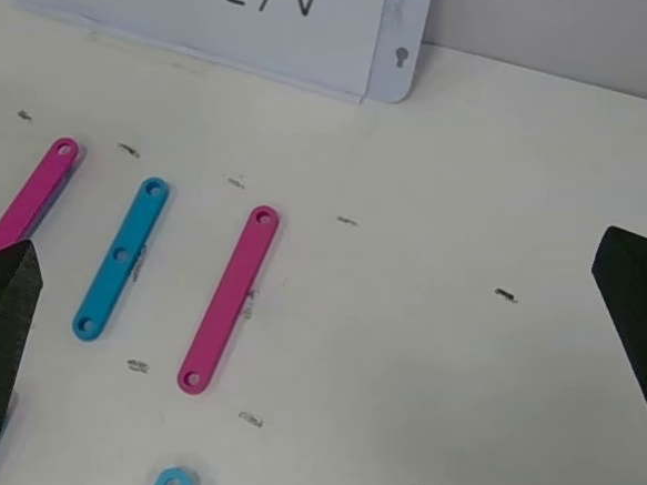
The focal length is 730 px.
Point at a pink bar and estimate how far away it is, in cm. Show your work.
Pixel: (224, 309)
Edge pixels: (187, 392), (270, 207)
Size in the image = √((270 - 187)² + (392 - 207)²) = 203 px
Physical size ≈ 12.8 cm
Distance = focal length · physical size / size in the image = 730 · 12.8 / 203 = 46.0 cm
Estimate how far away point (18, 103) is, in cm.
53.4
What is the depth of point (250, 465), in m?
0.41
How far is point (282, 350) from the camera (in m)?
0.43
